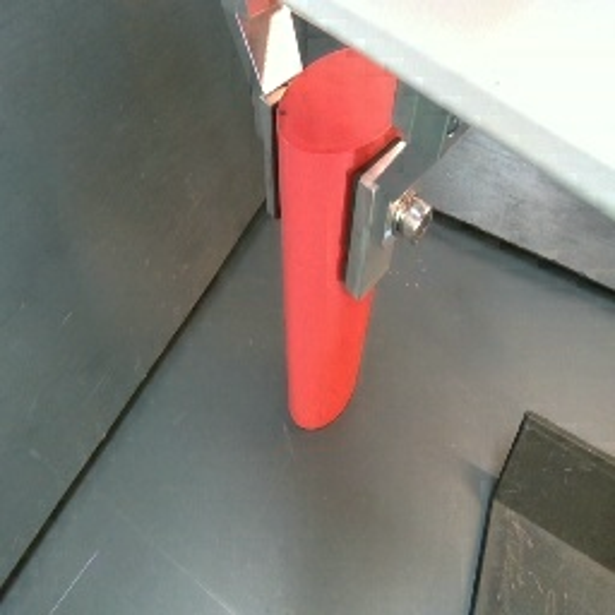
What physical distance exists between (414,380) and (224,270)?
0.15 m

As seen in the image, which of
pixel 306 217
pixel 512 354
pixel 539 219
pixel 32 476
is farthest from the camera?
pixel 539 219

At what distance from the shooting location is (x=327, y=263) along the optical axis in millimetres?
166

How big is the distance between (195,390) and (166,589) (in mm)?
86

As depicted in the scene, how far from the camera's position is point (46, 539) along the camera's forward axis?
0.663 ft

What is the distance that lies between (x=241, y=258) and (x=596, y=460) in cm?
23.7

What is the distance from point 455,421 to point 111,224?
23.0cm

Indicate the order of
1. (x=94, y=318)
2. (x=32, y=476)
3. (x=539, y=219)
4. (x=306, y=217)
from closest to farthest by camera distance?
(x=306, y=217) < (x=32, y=476) < (x=94, y=318) < (x=539, y=219)

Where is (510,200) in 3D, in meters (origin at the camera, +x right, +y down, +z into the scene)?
(0.160, -0.063, 0.284)

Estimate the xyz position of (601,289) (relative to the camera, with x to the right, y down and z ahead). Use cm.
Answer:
(22.3, -1.2, 27.6)

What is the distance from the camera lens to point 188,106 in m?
0.27

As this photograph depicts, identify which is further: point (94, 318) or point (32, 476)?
point (94, 318)

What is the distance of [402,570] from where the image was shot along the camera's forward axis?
0.640 feet

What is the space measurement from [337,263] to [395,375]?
0.10 m

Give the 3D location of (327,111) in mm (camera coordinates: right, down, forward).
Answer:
(11, -57, 144)

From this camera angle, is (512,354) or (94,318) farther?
(512,354)

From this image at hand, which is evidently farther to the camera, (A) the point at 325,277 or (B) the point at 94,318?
(B) the point at 94,318

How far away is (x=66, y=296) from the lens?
0.691 feet

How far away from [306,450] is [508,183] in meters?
0.21

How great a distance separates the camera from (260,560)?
0.20 m

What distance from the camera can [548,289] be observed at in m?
0.28

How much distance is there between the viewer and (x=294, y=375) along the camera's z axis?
21.3cm

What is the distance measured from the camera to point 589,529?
189 mm
